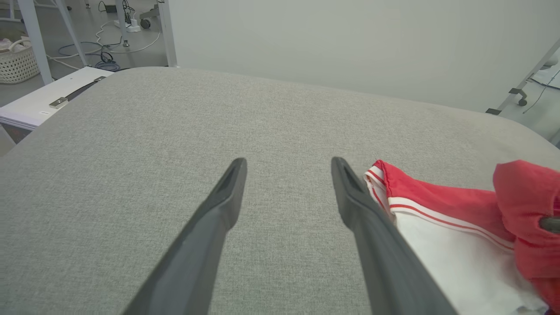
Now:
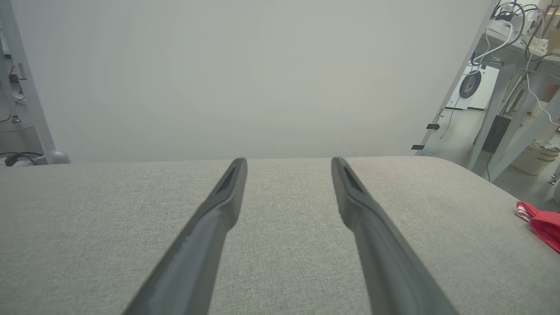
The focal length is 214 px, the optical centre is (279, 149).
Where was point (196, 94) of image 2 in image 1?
[290, 27]
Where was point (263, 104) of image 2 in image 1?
[347, 43]
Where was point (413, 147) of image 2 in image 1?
[488, 110]
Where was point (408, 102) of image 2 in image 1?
[498, 60]
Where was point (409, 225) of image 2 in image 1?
[466, 151]
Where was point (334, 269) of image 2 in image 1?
[401, 157]
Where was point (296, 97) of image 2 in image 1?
[380, 39]
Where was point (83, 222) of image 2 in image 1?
[234, 100]
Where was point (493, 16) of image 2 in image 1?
out of view
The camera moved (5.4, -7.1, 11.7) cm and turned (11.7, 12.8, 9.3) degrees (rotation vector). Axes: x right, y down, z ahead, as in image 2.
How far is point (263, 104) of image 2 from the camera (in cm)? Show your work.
In image 1: (347, 43)
Lens distortion: small
With the camera's turn undone = (347, 43) rotated by (-11.7, -12.8, -9.3) degrees = (282, 91)
Parallax in x = 282 − 263 = 19 px
Pixels from centre = 282 − 279 = 3 px
Depth = (focal length × move right − pixels from centre × move ahead) / parallax = (214 × 5.4 − 3 × 11.7) / 19 = (1155.6 − 35.1) / 19 = 1120.5 / 19 = 59.0 cm
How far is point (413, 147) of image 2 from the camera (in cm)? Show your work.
In image 1: (488, 110)
Lens distortion: too large to triangulate
Depth by eye ≈ 84.2 cm
